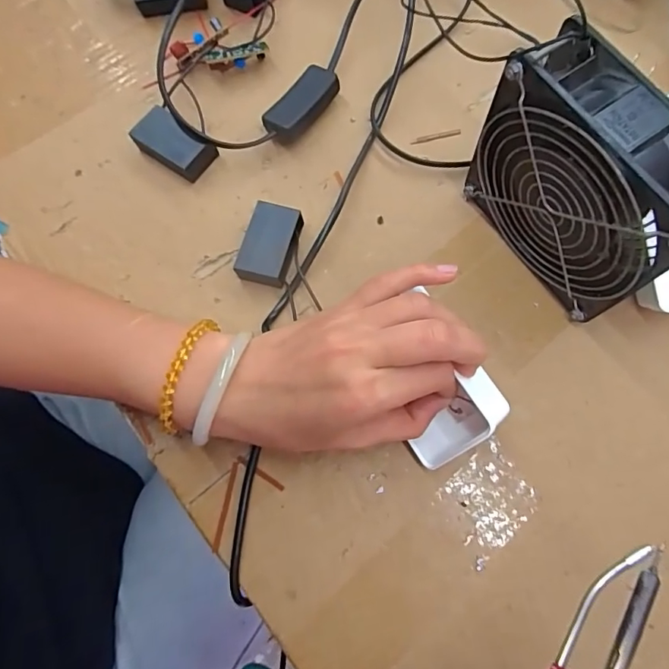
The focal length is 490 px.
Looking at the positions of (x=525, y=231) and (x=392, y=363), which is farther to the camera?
(x=525, y=231)

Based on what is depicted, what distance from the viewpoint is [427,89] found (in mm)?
346

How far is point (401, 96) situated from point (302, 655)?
1.163ft

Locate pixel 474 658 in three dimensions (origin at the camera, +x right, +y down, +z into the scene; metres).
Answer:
(0.073, 0.165, 0.251)

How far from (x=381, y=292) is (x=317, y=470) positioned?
0.368 ft

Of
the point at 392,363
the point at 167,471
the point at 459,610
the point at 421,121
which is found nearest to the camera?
the point at 392,363

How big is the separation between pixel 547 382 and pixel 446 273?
103mm

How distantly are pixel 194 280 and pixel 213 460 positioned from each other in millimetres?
112

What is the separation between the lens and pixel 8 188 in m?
0.34

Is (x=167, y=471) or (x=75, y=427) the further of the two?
(x=75, y=427)

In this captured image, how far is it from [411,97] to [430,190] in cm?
7.8

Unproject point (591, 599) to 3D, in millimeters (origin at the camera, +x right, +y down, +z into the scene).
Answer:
(112, 115, 208)

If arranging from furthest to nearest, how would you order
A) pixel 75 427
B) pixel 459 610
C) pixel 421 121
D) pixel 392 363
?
pixel 75 427
pixel 421 121
pixel 459 610
pixel 392 363

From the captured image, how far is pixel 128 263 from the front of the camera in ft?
1.07

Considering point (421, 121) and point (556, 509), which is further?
point (421, 121)

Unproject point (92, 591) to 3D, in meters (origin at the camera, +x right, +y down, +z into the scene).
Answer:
(-0.175, 0.188, 0.390)

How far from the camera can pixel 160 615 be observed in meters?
0.38

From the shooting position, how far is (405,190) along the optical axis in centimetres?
32.7

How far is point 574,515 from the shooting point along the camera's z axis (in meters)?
0.27

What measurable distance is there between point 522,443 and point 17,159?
1.243ft

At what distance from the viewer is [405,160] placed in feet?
1.08

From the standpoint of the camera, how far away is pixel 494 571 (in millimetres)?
263

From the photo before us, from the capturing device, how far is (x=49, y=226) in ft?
1.10
